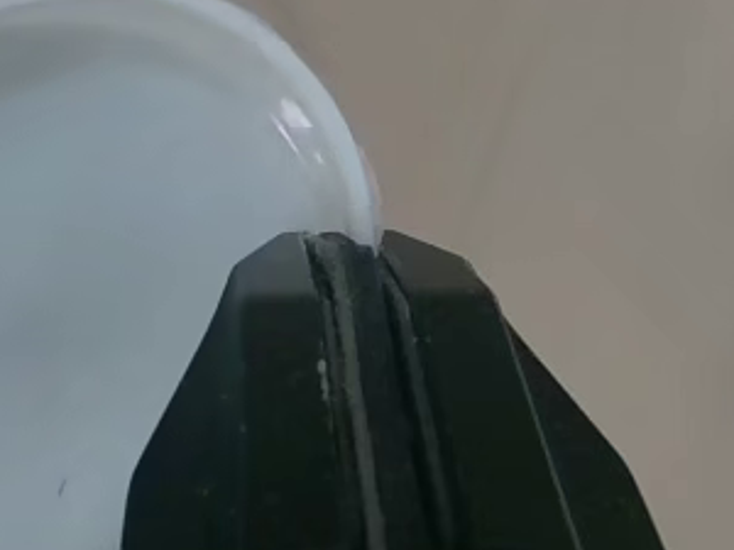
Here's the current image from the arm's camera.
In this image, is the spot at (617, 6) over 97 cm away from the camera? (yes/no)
no
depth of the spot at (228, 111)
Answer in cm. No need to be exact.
10
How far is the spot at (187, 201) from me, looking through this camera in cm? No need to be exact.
10
